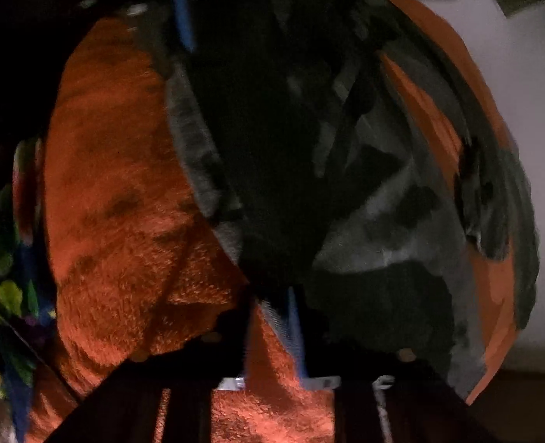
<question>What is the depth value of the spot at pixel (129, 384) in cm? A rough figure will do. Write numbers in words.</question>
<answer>Five centimetres.</answer>
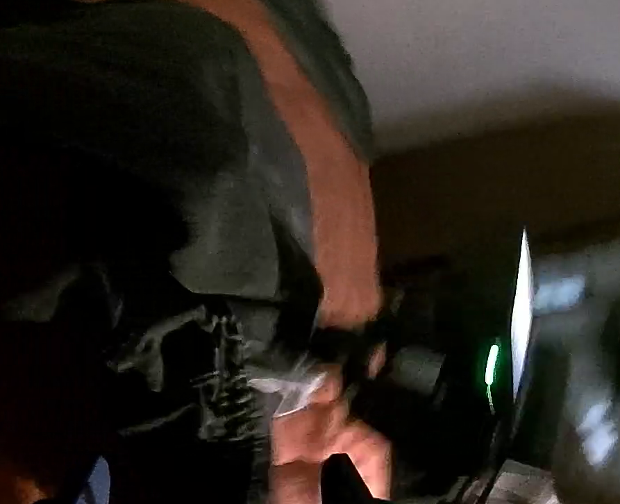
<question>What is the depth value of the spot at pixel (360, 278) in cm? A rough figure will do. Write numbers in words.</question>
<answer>Sixty-nine centimetres.</answer>
